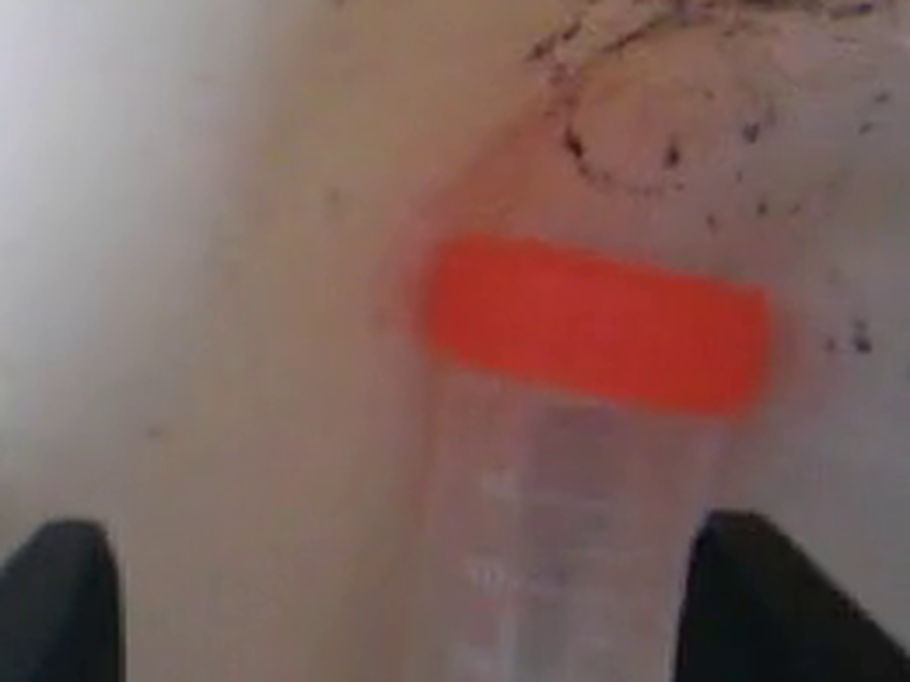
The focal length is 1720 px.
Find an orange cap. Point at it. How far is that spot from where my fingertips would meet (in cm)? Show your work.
Where the fingertips would meet: at (401, 639), depth ≈ 12.0 cm
Orange cap: at (589, 323), depth ≈ 16.3 cm
Forward = object depth − fingertip depth = 16.3 − 12.0 = 4.3 cm
Right of the fingertips ≈ 1.8 cm
Down from the fingertips ≈ -1.8 cm
Total distance = √(forward² + right² + down²) = √(4.3² + 1.8² + (-1.8)²) = 5.0 cm
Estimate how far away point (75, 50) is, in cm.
13.0
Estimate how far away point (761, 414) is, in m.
0.170
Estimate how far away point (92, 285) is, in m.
0.142
